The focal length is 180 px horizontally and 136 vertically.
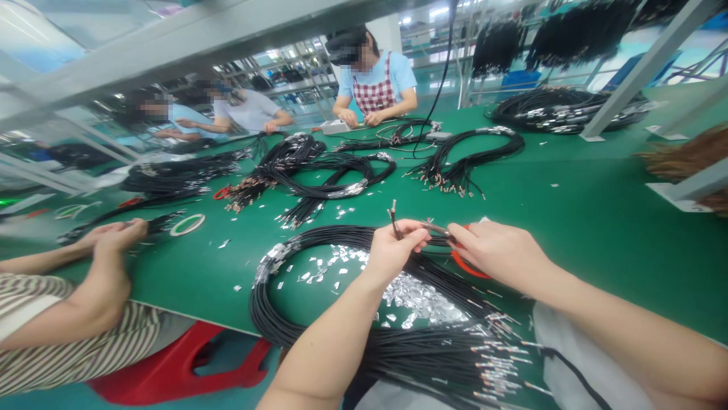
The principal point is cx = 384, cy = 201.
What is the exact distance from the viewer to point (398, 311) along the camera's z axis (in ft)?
0.942

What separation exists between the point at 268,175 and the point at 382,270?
25.33 inches

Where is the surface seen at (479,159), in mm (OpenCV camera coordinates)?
(283, -168, 531)

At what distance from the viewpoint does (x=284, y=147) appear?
0.875 meters

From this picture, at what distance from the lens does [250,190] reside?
63.0 cm

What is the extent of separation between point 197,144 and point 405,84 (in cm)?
148.7

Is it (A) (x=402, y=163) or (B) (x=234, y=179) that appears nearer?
(A) (x=402, y=163)

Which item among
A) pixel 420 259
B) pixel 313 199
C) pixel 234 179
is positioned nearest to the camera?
pixel 420 259

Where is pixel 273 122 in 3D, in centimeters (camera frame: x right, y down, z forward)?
(-75.8, -72.3, 121.4)

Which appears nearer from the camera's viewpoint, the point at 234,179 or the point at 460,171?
the point at 460,171

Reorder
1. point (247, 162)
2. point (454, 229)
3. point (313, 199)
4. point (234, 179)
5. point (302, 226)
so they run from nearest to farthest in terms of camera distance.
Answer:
1. point (454, 229)
2. point (302, 226)
3. point (313, 199)
4. point (234, 179)
5. point (247, 162)

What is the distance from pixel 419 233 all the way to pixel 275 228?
1.420 feet

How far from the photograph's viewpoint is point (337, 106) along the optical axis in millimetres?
1041

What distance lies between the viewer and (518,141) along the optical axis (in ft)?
1.850

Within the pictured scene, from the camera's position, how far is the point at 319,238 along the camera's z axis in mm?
408

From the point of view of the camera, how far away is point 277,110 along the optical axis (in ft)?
4.187

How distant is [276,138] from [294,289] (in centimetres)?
116.7

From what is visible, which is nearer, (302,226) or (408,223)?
(408,223)

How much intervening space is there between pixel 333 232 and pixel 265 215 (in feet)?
0.920

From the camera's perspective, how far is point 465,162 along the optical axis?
527mm

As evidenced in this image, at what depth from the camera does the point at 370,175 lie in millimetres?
556

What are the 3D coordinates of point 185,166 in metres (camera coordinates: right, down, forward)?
(-1.016, -0.242, 0.911)

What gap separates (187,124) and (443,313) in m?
1.672
